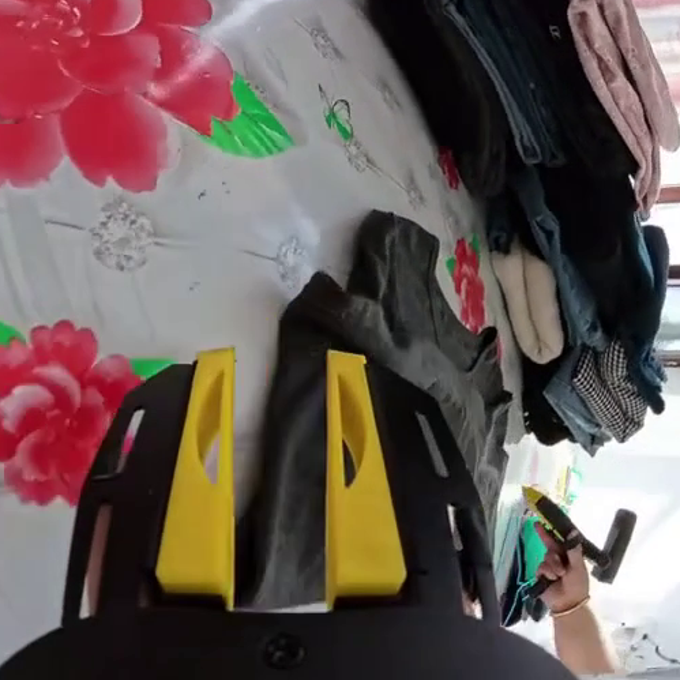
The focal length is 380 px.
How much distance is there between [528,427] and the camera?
929 millimetres

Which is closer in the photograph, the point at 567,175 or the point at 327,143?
the point at 327,143

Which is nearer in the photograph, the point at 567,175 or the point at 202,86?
the point at 202,86

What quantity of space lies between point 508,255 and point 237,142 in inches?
23.24

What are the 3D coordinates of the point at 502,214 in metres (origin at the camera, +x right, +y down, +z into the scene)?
(0.314, -0.239, 0.686)

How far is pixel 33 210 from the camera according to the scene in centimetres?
13.0

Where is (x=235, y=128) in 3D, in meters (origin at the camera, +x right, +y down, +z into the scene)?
(-0.065, -0.139, 0.224)

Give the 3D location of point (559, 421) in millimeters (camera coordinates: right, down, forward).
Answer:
(569, 202, 894)

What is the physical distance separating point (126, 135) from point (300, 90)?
17.2cm

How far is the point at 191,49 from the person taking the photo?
195 millimetres

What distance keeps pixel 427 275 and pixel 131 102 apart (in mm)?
343

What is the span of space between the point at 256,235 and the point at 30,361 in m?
0.155

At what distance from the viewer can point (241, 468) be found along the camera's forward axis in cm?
22.8

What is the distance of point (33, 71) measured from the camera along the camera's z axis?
0.396ft

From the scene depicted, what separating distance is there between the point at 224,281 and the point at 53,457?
133 millimetres

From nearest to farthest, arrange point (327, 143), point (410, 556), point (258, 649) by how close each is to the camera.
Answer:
1. point (258, 649)
2. point (410, 556)
3. point (327, 143)

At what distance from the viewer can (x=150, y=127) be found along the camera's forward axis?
176mm

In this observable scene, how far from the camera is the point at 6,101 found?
113 mm

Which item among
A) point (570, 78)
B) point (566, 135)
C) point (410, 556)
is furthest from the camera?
point (566, 135)

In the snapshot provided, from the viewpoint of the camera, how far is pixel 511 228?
2.207 feet

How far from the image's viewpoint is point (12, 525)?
0.362 feet

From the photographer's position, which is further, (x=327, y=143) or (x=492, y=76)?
(x=492, y=76)

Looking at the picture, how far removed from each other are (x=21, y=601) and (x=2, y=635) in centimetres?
2.2
